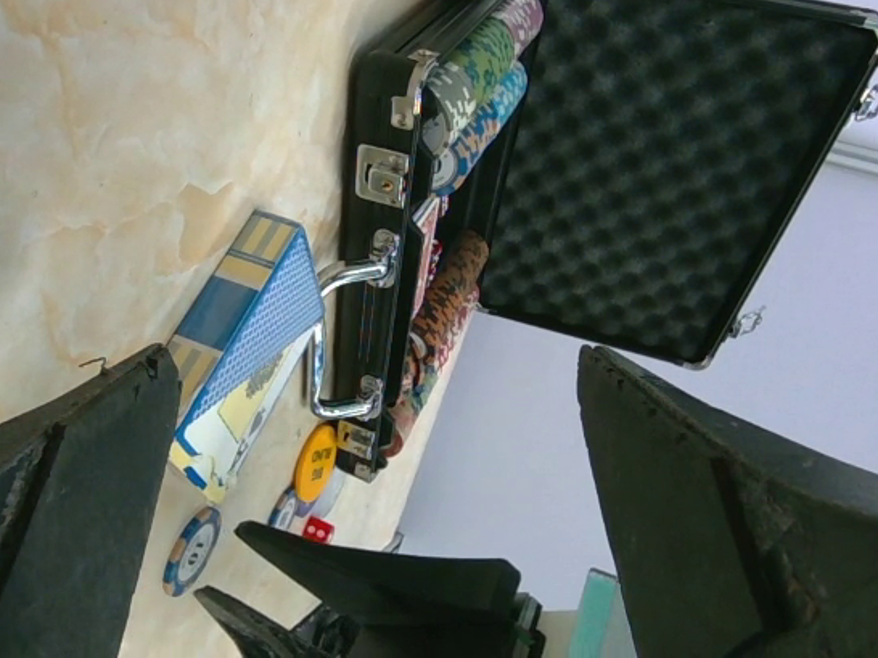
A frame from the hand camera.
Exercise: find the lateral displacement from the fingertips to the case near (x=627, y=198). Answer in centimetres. 19.0 cm right or so.
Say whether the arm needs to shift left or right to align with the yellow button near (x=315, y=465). I'd say left.
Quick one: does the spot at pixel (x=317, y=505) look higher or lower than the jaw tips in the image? The spot at pixel (x=317, y=505) is lower in the image.
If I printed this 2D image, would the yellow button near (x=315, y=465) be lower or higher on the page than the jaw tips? The yellow button near (x=315, y=465) is lower in the 2D image.
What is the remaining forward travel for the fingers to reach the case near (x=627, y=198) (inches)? Estimated 11.8 in.
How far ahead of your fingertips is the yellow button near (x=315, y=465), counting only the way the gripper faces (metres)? The yellow button near (x=315, y=465): 0.106 m.
